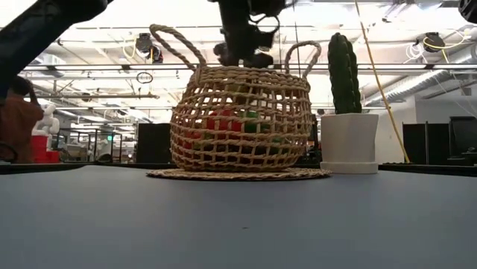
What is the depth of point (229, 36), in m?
0.49
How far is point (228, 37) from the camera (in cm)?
50.1
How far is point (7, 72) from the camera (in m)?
0.39
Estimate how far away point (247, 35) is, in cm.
49.9
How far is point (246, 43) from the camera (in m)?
0.51
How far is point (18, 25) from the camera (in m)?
0.39
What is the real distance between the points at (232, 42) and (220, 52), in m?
0.08
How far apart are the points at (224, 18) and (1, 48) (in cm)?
36.9
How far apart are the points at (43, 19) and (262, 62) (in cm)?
37.3
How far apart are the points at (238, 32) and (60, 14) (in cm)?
30.6
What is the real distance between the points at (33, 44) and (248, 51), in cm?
37.7
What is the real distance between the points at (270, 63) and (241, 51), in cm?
7.4
